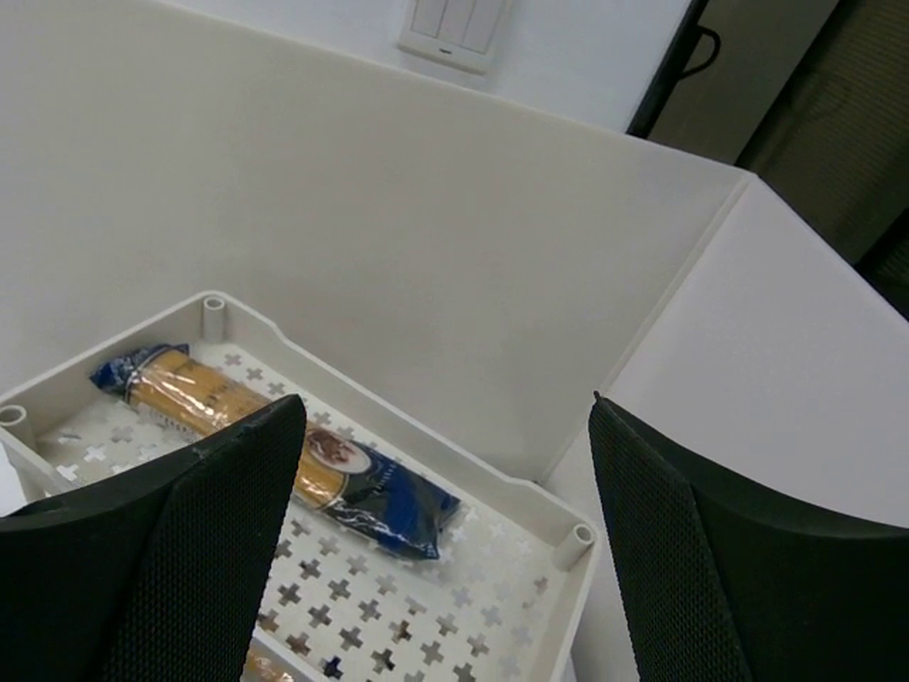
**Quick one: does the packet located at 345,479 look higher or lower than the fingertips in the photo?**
lower

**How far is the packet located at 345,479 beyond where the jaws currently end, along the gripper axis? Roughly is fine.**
roughly 4 in

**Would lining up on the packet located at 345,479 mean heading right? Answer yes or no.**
no

